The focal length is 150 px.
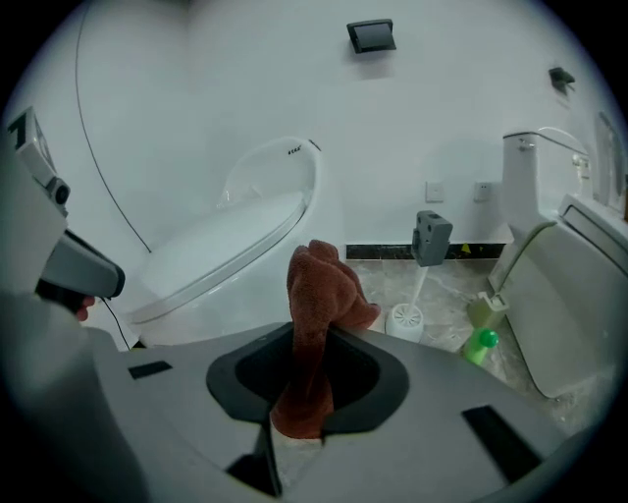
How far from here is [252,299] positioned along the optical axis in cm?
18.3

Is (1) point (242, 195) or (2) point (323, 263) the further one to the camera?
(1) point (242, 195)

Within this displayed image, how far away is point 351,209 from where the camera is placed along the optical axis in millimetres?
706

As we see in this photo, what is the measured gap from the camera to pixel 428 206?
22.10 inches

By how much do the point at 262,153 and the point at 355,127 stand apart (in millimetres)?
412

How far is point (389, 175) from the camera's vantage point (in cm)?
56.7

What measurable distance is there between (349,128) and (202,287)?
73.5cm

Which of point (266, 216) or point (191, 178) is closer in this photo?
point (266, 216)

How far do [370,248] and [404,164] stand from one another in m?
0.44

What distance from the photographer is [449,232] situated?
0.21 m

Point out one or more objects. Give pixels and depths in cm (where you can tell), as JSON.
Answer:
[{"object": "green bottle", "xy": [480, 344]}, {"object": "cloth", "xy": [317, 295], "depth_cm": 8.7}, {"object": "toilet", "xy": [236, 237], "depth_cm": 20.0}]

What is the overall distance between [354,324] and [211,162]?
1.24m

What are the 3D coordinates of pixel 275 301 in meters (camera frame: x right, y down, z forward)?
(-0.057, 0.078, 0.213)

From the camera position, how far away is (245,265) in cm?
17.5

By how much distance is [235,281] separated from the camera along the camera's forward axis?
0.537ft

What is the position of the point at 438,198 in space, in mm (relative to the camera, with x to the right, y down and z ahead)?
(558, -224, 528)

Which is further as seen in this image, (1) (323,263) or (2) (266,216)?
(2) (266,216)

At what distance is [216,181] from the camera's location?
89.7 centimetres
